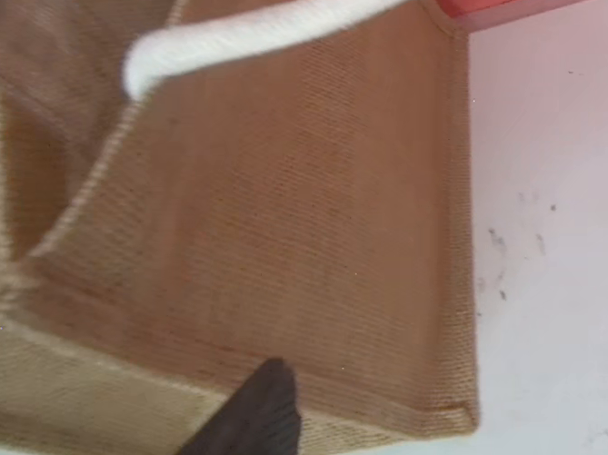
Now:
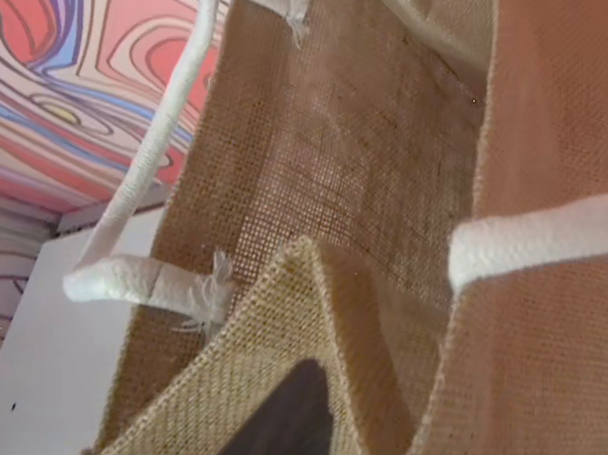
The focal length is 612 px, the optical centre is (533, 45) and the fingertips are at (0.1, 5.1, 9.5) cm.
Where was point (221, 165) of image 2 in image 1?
out of view
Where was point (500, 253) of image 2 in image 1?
[173, 51]
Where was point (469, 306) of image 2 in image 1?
[145, 113]
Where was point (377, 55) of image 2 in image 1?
out of view
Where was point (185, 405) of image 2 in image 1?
out of view
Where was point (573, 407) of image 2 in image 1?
[279, 280]
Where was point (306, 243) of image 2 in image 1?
out of view
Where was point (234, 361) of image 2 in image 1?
out of view
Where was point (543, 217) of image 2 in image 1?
[221, 22]
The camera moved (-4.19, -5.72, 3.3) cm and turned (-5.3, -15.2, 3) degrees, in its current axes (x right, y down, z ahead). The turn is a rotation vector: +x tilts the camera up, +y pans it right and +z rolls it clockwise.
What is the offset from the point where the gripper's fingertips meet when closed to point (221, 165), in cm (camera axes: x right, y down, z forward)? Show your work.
Same point in image 1: out of view, so can't triangulate
Depth ~ 25.4 cm
Right of the camera ~ -12.9 cm
Down from the camera ~ 4.7 cm
Offset = (right, down, depth) - fingertips = (-12.9, 4.7, 25.4) - (0.1, 5.1, 9.5) = (-13.0, -0.4, 15.9) cm
Between the fingers? no
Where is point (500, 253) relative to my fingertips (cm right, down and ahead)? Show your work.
Same point in image 1: (173, 51)
Lens distortion: small
Without the rotation = (173, 51) rotated by (5.3, 15.2, -3) degrees = (365, 9)
Parallax in y = 9 - 253 = -244 px
Pixels from centre = 9 - 45 = -36 px
Depth = (focal length * move down - pixels from centre * move ahead) / parallax = (612 * (-5.72) - (-36) * 3.3) / (-244) = (-3500.64 - (-118.8)) / (-244) = -3381.84 / (-244) = 13.9 cm
Right of the camera ~ -0.7 cm
Down from the camera ~ 4.4 cm
Offset = (right, down, depth) - fingertips = (-0.7, 4.4, 13.9) - (0.1, 5.1, 9.5) = (-0.8, -0.7, 4.4) cm
Between the fingers? no
